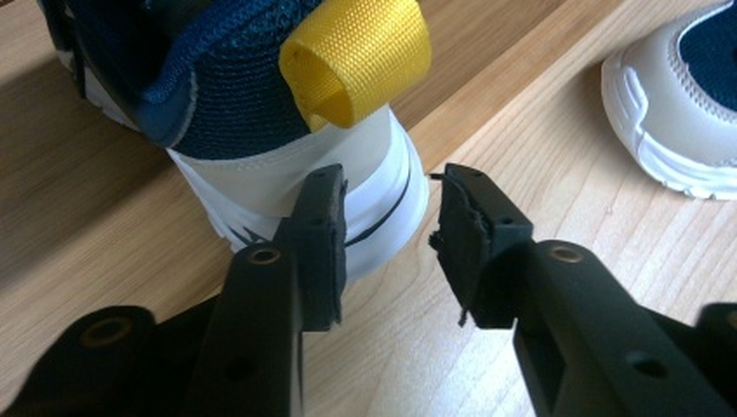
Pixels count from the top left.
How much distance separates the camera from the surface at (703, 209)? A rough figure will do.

About 18 centimetres

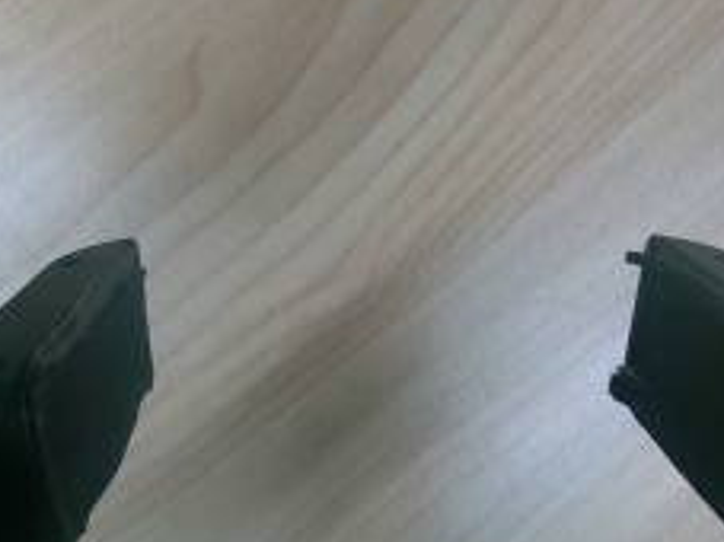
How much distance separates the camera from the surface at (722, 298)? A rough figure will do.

About 9 centimetres

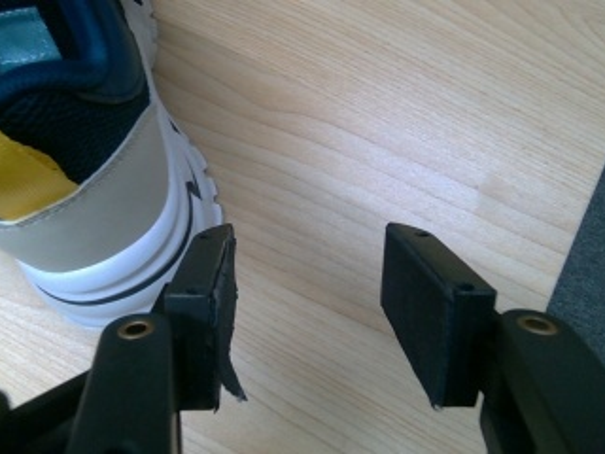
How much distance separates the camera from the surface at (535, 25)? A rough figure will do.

About 21 centimetres

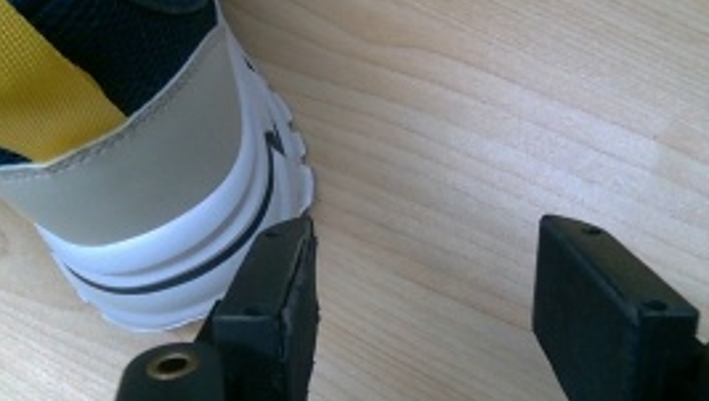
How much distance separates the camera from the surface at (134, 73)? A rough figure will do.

About 12 centimetres

